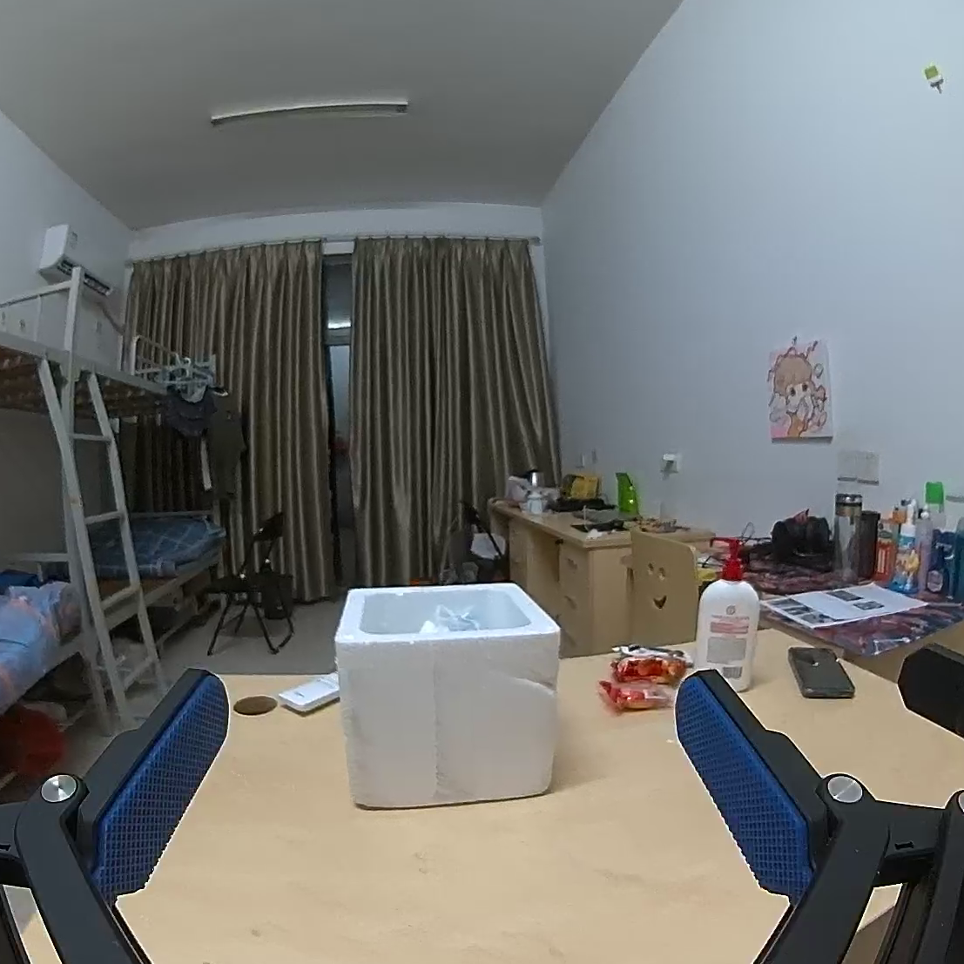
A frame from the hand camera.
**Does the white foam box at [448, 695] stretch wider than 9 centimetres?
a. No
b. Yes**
b.

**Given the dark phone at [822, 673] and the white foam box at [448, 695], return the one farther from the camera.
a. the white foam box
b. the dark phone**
b.

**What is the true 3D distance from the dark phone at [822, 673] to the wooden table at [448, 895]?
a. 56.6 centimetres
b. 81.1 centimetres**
a.

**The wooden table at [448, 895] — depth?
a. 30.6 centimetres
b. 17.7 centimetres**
a.

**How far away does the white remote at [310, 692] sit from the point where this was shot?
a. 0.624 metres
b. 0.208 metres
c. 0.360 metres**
a.

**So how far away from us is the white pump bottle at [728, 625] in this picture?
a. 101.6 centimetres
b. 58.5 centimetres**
b.

